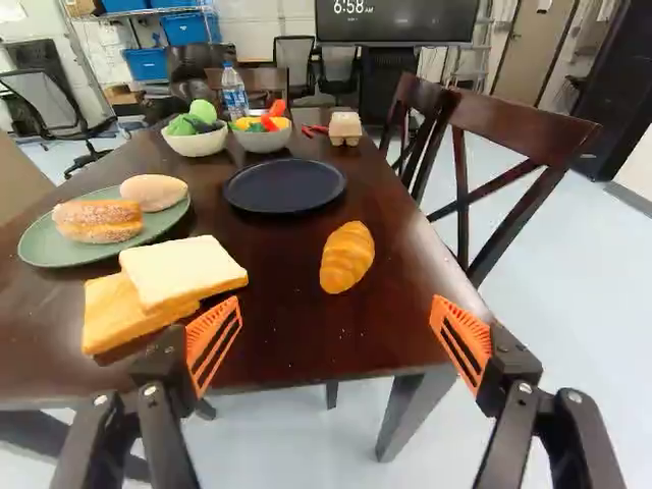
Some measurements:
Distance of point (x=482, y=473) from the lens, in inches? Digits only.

3.0

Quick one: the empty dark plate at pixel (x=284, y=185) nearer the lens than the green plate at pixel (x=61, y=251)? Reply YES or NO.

NO

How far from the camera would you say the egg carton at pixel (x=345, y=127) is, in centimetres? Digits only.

69.0

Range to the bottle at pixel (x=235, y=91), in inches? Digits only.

24.6

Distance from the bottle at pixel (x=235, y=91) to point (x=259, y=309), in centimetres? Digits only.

62.0

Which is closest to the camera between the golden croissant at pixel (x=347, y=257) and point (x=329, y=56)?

golden croissant at pixel (x=347, y=257)

